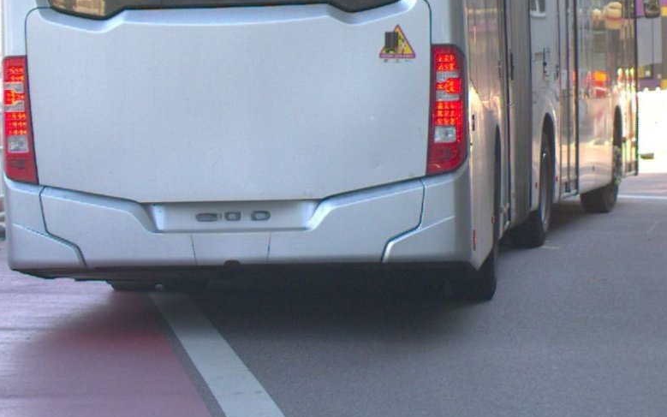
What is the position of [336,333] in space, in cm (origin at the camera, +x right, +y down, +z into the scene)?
(1, 69, 1633)

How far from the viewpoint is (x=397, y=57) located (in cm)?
1500

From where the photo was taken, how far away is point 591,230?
27.3m

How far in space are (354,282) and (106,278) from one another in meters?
2.64

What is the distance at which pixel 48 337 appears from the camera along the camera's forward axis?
1587 cm

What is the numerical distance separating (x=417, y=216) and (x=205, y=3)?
5.03ft

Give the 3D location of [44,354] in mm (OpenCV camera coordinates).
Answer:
(-1470, 739, 14915)

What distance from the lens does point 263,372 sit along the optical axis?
14.2 metres

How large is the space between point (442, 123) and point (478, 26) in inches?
20.9

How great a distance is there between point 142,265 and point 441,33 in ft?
6.38

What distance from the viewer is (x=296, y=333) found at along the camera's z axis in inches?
643

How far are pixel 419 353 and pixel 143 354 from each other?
144cm

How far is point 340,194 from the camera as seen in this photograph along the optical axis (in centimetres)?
1502

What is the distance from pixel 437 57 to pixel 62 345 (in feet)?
8.20

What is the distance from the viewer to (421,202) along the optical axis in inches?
588

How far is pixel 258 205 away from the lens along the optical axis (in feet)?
49.4

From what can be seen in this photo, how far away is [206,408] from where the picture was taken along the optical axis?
12755mm

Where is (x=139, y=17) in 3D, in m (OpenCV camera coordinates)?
(-1.00, -0.98, 15.07)
